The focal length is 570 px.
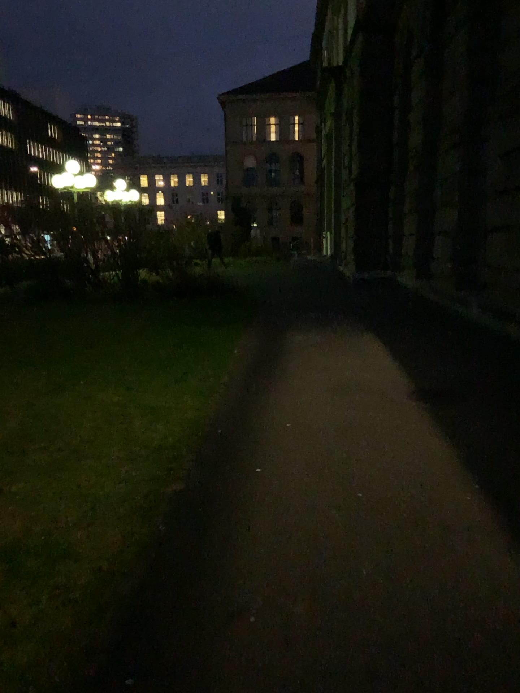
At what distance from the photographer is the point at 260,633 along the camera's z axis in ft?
7.03

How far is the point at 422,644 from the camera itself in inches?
81.1

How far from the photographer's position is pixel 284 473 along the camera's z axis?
3492 millimetres

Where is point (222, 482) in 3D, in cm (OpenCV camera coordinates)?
(-22, 85, 341)

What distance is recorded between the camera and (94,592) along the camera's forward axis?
239cm

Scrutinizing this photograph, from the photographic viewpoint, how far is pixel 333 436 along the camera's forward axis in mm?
4059

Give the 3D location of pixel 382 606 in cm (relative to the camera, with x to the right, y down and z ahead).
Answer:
(49, 106, 227)

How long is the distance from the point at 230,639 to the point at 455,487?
5.41ft

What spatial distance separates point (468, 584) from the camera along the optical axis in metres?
2.38

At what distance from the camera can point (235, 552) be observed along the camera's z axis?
267cm

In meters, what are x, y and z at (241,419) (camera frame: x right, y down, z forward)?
(-0.14, 0.62, 4.44)

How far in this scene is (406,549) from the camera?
264 centimetres

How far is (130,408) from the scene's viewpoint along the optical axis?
15.3 ft

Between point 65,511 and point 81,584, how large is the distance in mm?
675

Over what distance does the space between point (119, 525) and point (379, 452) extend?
172 centimetres

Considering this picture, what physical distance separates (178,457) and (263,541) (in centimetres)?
116
